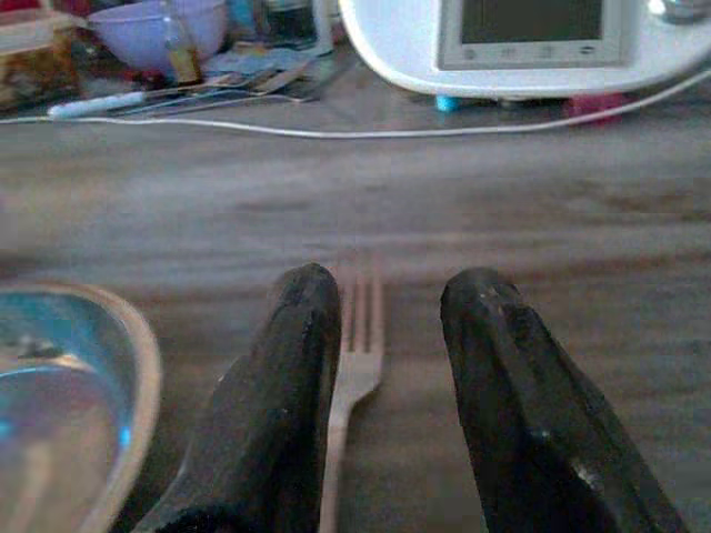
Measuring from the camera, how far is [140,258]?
0.199 m

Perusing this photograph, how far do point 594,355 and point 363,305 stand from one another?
0.242 feet

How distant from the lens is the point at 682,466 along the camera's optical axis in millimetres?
107

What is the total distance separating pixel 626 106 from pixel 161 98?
1.185 feet

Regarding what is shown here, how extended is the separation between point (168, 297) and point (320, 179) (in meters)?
0.106

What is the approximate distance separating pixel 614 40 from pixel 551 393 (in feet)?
0.928

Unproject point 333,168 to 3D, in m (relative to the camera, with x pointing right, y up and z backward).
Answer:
(-0.012, 0.052, -0.252)

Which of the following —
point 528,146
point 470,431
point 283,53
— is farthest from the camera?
point 283,53

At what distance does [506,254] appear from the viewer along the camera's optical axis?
0.177 m

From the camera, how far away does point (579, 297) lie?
155mm

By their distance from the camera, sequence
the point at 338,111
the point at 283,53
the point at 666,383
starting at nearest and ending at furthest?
the point at 666,383
the point at 338,111
the point at 283,53

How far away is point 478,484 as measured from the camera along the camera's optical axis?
0.277ft

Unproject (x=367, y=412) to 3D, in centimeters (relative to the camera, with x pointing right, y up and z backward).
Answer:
(0.3, -4.2, -12.4)

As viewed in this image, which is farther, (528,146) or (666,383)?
(528,146)

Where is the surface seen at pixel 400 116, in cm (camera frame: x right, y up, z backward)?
(3.0, 9.7, -30.1)

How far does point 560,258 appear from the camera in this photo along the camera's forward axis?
0.568 feet

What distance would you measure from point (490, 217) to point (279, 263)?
0.095 m

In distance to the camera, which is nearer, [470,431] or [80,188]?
[470,431]

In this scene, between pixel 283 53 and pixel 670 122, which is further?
pixel 283 53

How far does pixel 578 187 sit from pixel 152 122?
0.301 m

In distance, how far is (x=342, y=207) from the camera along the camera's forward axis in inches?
8.59

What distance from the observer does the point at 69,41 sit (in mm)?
425

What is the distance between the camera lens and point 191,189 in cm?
24.9
